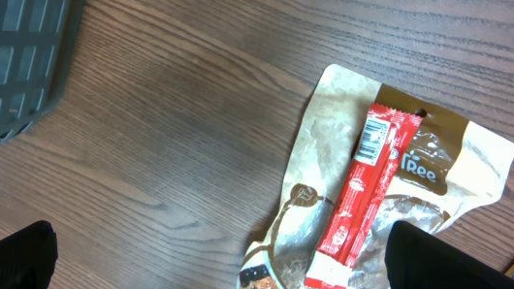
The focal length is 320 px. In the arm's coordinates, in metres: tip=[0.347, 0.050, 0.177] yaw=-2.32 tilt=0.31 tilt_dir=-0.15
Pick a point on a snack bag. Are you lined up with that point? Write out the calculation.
Snack bag: at (454, 161)
Where the gripper would land: (253, 125)
Gap right in the image ≈ 0.149 m
Gap up in the image ≈ -0.016 m
Image right, in the arm's axes = (cos(yaw), sin(yaw)) = (cos(-2.32), sin(-2.32)) = (-0.681, -0.732)
Image up, in the arm's axes = (-sin(yaw), cos(yaw)) = (0.732, -0.681)
Move = gap right * image right + gap up * image up = 0.149 * (-0.681, -0.732) + (-0.016) * (0.732, -0.681) = (-0.113, -0.098) m
Target = tip + move = (0.347, 0.050) + (-0.113, -0.098) = (0.234, -0.048) m
Length of the move = sqrt((-0.113)^2 + (-0.098)^2) = 0.150 m
Lined up (within 0.02 m)? 0.150 >= 0.02, so no
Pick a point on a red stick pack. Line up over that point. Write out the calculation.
Red stick pack: at (392, 125)
Where the gripper would land: (253, 125)
Gap right in the image ≈ 0.097 m
Gap up in the image ≈ 0.012 m
Image right, in the arm's axes = (cos(yaw), sin(yaw)) = (cos(-2.32), sin(-2.32)) = (-0.681, -0.732)
Image up, in the arm's axes = (-sin(yaw), cos(yaw)) = (0.732, -0.681)
Move = gap right * image right + gap up * image up = 0.097 * (-0.681, -0.732) + 0.012 * (0.732, -0.681) = (-0.057, -0.079) m
Target = tip + move = (0.347, 0.050) + (-0.057, -0.079) = (0.290, -0.029) m
Length of the move = sqrt((-0.057)^2 + (-0.079)^2) = 0.097 m
Lined up to begin with (within 0.02 m)? 0.097 >= 0.02, so no
